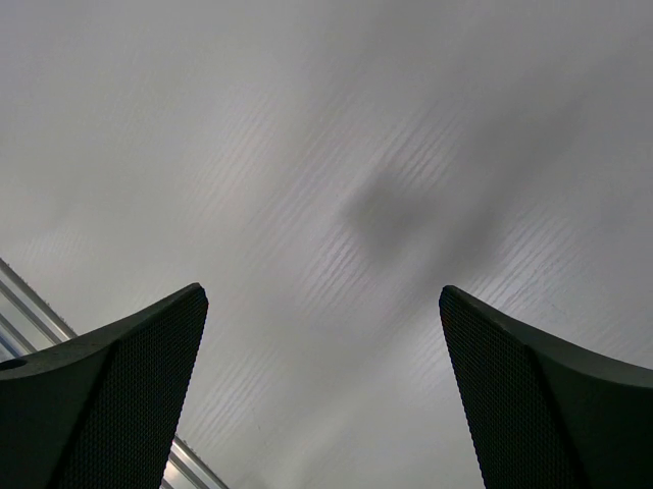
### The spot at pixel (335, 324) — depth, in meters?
about 0.26 m

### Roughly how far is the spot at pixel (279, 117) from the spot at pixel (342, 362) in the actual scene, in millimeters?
about 159 mm

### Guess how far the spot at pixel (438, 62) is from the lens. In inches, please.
about 8 in

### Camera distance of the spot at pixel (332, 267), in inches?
about 10 in

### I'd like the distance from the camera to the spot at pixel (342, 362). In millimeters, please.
about 259 mm

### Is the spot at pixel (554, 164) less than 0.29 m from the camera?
yes

